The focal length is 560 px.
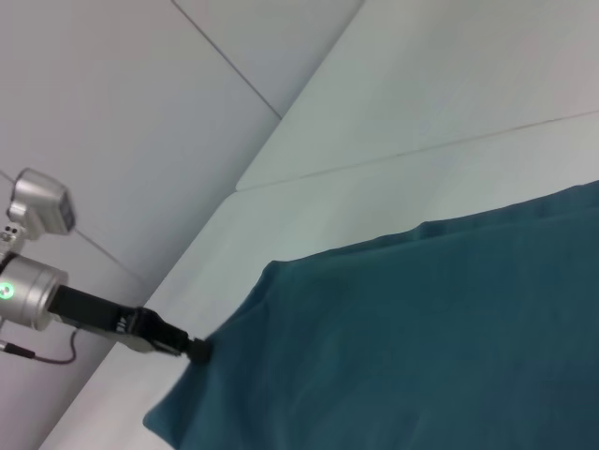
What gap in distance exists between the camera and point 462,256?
1.366 ft

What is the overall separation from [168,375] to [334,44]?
29.39 inches

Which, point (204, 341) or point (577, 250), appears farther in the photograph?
point (204, 341)

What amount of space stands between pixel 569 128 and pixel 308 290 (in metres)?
0.268

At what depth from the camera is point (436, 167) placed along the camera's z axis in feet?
1.879

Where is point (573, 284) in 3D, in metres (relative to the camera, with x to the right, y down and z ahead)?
(0.161, 0.034, 0.343)

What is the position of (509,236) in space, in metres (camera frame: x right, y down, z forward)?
(0.145, 0.006, 0.405)

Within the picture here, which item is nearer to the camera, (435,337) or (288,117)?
(435,337)

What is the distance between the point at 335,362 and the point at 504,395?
156mm

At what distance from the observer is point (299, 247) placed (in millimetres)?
661

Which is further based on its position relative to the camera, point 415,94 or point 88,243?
point 88,243

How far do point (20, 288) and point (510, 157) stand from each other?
0.456m

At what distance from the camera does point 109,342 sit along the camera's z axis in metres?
0.922

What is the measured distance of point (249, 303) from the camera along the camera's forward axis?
0.616 metres

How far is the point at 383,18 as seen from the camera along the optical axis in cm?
103.9

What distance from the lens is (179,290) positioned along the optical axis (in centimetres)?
84.4

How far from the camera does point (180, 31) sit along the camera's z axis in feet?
3.194
